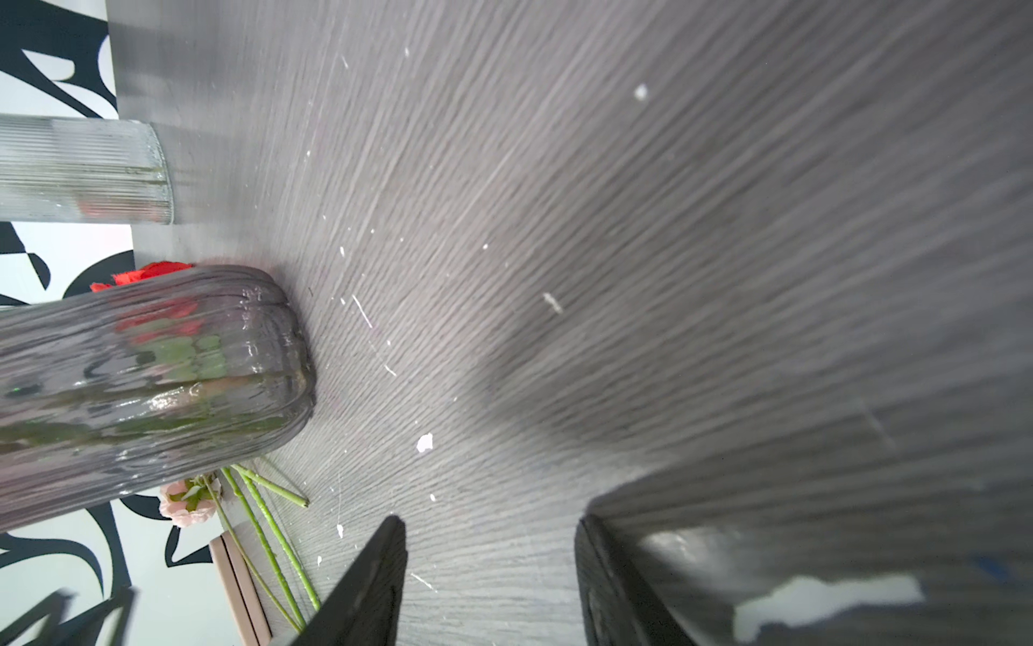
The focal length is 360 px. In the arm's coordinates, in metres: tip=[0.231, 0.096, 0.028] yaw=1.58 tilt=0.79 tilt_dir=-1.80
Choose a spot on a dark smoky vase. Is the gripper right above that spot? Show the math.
Dark smoky vase: pixel (157, 380)
Where the gripper would land: (533, 499)
Error right in the image ≈ -0.152 m
Error up in the image ≈ 0.009 m
Image right, in the arm's axes = (cos(yaw), sin(yaw)) = (cos(1.58), sin(1.58)) = (-0.009, 1.000)
Image up, in the arm's axes = (-sin(yaw), cos(yaw)) = (-1.000, -0.009)
Move = error right × image right + error up × image up = -0.152 × (-0.009, 1.000) + 0.009 × (-1.000, -0.009) = (-0.008, -0.152) m
New position = tip + move = (0.231, 0.096) + (-0.008, -0.152) = (0.223, -0.056) m
Distance to move = √((-0.008)² + (-0.152)²) = 0.152 m
Lined up (within 0.02 m)? 0.152 ≥ 0.02, so no
